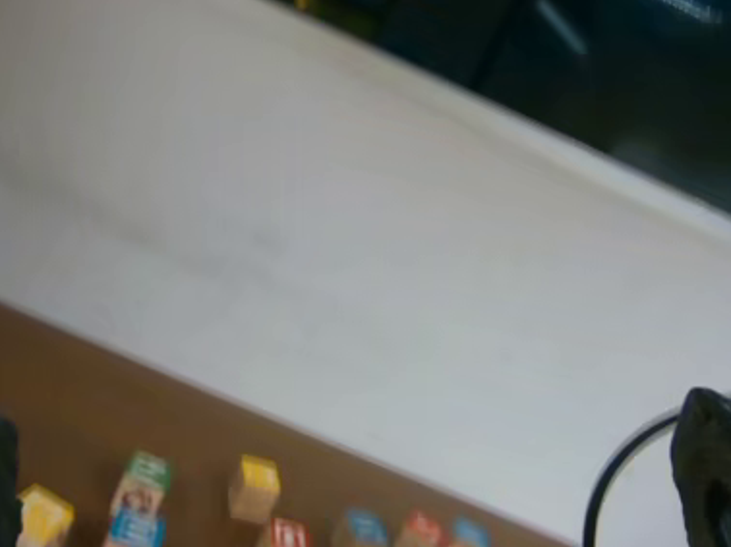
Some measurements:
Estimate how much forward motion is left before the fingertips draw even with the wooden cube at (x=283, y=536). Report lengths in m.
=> 0.224 m in the pointing direction.
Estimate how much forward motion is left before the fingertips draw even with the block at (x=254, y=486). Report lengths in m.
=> 0.271 m in the pointing direction.
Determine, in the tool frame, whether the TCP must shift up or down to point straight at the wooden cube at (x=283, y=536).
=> It's down in the gripper's frame.
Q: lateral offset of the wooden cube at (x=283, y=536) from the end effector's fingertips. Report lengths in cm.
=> 3.0 cm left or so.
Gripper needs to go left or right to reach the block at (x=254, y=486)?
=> That's left.
